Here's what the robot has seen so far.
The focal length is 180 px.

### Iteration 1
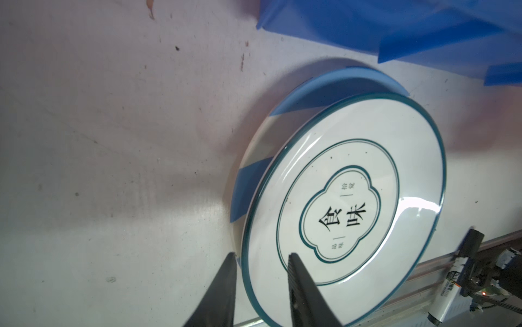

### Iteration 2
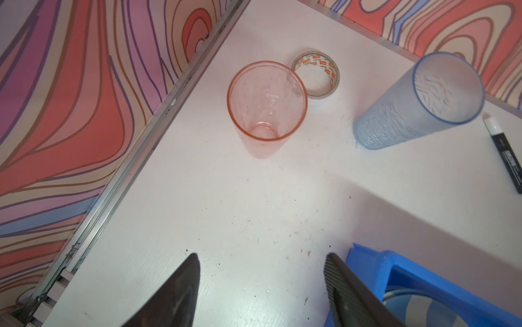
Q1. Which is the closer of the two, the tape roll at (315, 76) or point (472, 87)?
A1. Point (472, 87)

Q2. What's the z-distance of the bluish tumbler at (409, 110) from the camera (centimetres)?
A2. 21.2cm

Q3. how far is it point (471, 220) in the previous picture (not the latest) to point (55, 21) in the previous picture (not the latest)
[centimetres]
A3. 47.8cm

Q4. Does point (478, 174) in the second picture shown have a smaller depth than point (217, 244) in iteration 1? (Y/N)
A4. N

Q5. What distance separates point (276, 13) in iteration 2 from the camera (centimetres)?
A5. 37.8cm

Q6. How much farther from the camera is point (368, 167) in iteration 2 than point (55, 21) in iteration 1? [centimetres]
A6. 23.6cm

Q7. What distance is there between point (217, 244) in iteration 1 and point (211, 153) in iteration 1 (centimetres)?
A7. 7.0cm

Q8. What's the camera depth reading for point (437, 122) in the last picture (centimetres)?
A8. 19.9cm

